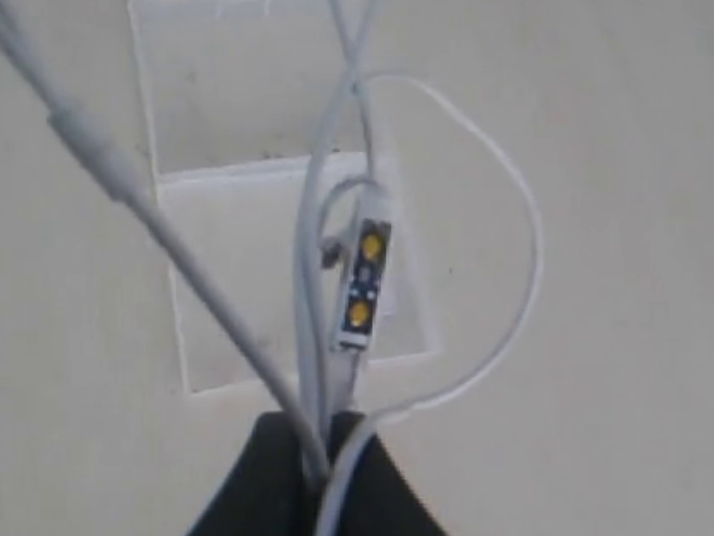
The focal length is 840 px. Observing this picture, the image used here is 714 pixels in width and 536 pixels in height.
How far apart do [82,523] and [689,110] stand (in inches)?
13.89

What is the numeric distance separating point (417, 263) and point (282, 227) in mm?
64

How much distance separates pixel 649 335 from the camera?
399 millimetres

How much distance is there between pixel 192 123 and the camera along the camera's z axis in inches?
15.24

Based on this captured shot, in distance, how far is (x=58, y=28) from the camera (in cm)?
39.1

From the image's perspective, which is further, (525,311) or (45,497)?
(525,311)

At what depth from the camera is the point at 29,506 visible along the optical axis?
1.051 ft

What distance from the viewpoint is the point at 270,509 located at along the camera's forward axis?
0.090 m

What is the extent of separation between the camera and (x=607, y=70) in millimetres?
445

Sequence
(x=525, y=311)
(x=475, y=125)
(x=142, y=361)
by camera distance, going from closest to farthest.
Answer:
(x=142, y=361), (x=525, y=311), (x=475, y=125)

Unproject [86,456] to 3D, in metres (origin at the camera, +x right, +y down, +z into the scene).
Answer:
(-0.107, 0.074, 0.331)

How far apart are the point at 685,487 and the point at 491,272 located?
123 mm

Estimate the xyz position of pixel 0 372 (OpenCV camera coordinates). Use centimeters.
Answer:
(-14.3, 4.2, 33.5)

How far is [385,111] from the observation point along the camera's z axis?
0.411m

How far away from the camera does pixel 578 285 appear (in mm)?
400

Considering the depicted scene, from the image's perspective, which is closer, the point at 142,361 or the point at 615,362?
the point at 142,361

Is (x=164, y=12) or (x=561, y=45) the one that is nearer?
(x=164, y=12)

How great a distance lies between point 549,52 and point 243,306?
213mm

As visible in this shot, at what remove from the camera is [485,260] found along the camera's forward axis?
0.395m

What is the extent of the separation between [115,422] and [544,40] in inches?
11.31

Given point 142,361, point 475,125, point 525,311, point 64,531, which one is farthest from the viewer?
point 475,125

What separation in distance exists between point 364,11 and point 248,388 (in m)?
0.203

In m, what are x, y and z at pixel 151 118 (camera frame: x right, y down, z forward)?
(-0.095, -0.069, 0.383)
